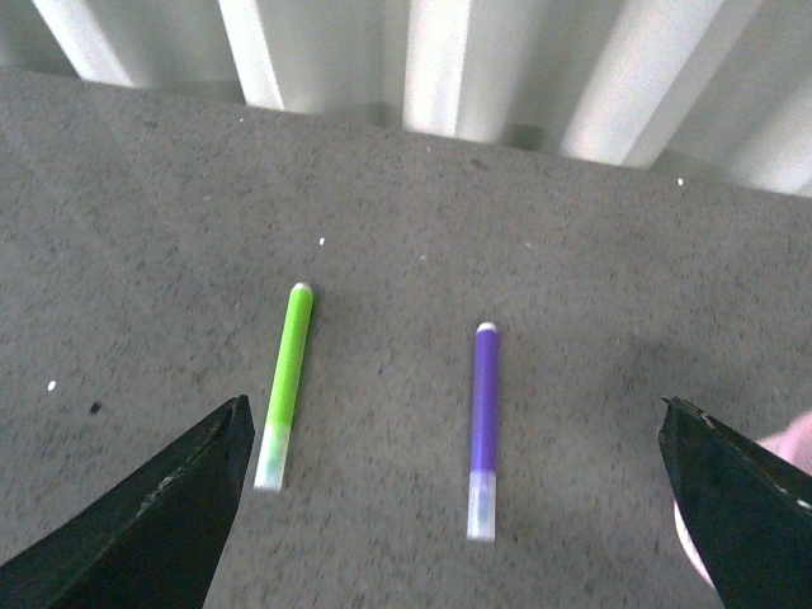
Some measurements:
Q: Is the purple pen at (484, 425) left or right of the gripper, and by how much?
A: Around 38 millimetres to the right.
Q: Along the gripper's axis, how far is the purple pen at (484, 425) ahead of the jaws?
A: That'd be 153 millimetres.
Q: Which vertical way does the arm shift, in its camera's picture, to aim straight at the purple pen at (484, 425)?
A: Nudge it down.
